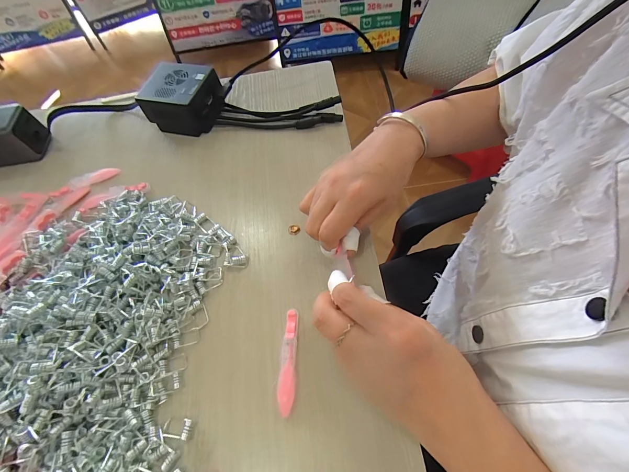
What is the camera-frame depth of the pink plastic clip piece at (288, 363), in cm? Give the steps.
Edge pixels: (289, 309), (285, 417)
Actual size across the line of sight ≈ 8.8 cm
Size in pixels = sqrt((289 - 285)^2 + (417 - 309)^2) = 108 px
Focal length ≈ 300 px
Depth = focal length * actual size / size in pixels = 300 * 8.8 / 108 = 24.4 cm
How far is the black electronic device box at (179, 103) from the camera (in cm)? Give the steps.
Edge pixels: (135, 99), (223, 99)
Actual size across the line of sight ≈ 11.2 cm
Size in pixels = 223 - 135 = 88 px
Depth = focal length * actual size / size in pixels = 300 * 11.2 / 88 = 38.2 cm
